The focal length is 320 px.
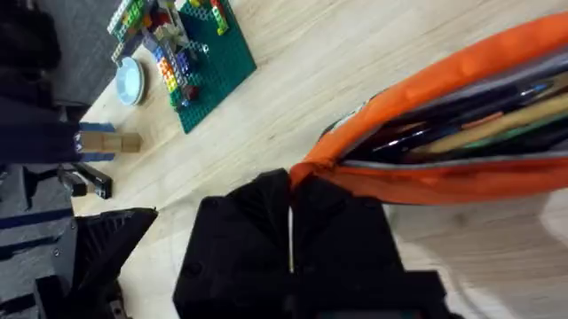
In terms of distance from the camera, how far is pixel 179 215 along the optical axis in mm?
500

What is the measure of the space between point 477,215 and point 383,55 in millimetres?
155

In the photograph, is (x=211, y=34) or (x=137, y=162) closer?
(x=211, y=34)

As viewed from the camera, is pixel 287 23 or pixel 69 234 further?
pixel 287 23

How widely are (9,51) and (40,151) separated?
11.745 ft

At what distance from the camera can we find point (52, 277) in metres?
0.26

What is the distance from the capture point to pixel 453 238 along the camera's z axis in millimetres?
263

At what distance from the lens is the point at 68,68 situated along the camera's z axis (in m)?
3.21

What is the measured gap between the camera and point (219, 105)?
431 mm

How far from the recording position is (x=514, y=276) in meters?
0.24

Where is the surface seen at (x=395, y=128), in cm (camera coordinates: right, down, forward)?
(7.7, -1.9, 23.4)

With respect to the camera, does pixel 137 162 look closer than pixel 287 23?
No

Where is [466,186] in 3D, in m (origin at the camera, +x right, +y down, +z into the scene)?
(0.105, 0.019, 0.192)

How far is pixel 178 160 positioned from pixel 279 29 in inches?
9.99

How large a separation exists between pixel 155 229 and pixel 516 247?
1.640ft

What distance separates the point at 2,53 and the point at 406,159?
4090mm

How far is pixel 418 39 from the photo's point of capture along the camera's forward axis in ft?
0.89

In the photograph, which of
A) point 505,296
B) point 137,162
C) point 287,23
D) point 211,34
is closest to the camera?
point 505,296

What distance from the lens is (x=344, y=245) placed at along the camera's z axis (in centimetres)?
11.8

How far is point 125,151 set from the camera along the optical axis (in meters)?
0.55

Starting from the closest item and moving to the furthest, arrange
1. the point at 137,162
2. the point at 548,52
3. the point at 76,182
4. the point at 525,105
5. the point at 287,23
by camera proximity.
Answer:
the point at 548,52
the point at 525,105
the point at 287,23
the point at 137,162
the point at 76,182

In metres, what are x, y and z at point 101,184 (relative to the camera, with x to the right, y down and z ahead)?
(-0.363, 0.058, 0.631)

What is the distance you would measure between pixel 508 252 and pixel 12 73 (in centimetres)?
417.9
